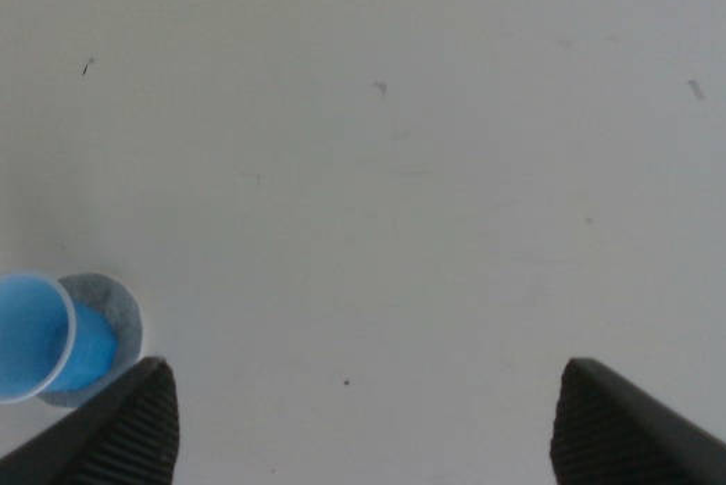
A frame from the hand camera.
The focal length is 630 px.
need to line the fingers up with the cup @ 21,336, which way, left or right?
Left.
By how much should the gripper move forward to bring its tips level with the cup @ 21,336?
9.5in.
